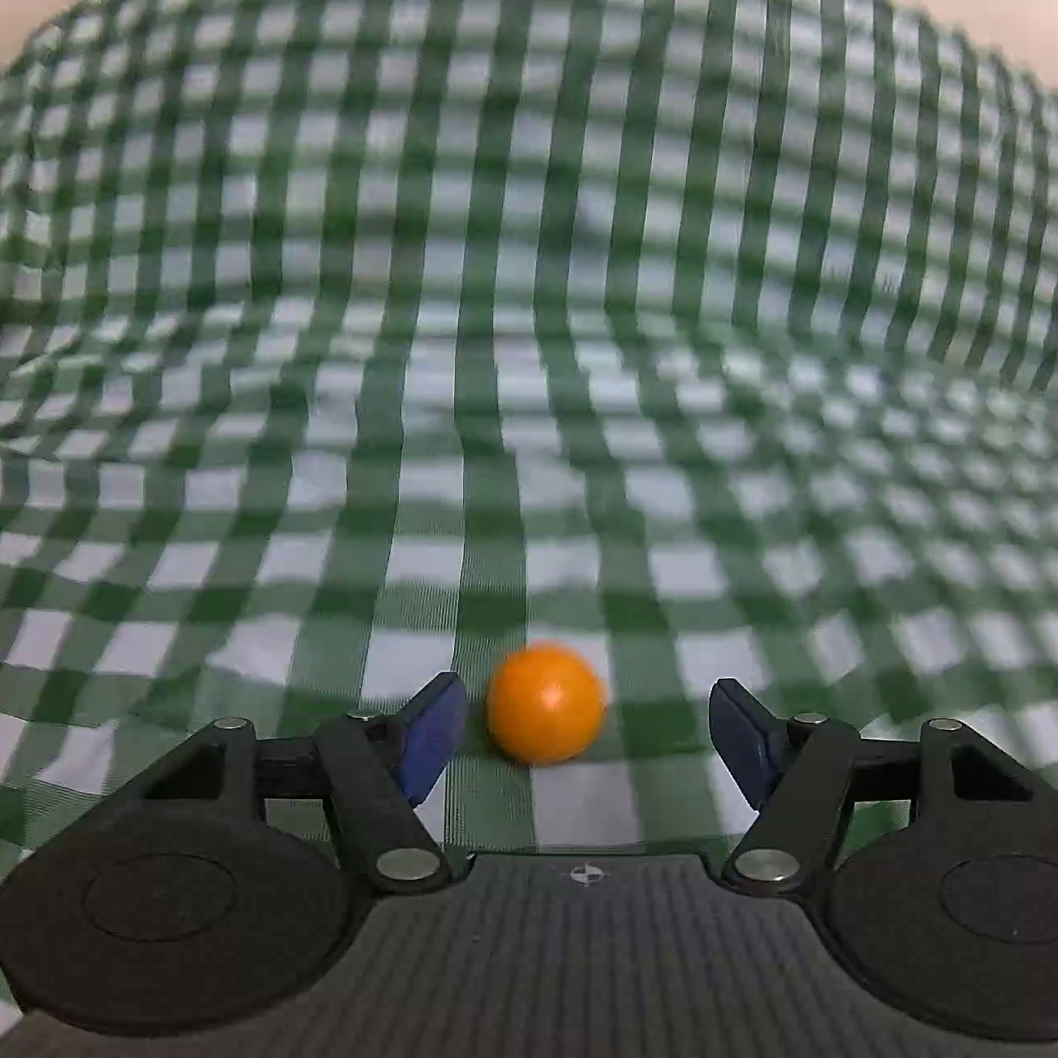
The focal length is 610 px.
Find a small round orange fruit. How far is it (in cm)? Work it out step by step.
Location: (544, 696)
Endpoints: (487, 706), (604, 701)
Span in the image = sqrt((604 - 487)**2 + (706 - 701)**2) = 117 px
Real span ~ 3.7 cm
Distance from the camera = focal length * real span / span in the image = 610 * 3.7 / 117 = 19.3 cm
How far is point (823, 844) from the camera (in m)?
0.060
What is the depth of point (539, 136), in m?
0.423
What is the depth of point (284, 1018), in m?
0.033
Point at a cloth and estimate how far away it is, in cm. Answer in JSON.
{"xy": [376, 347], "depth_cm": 41.1}
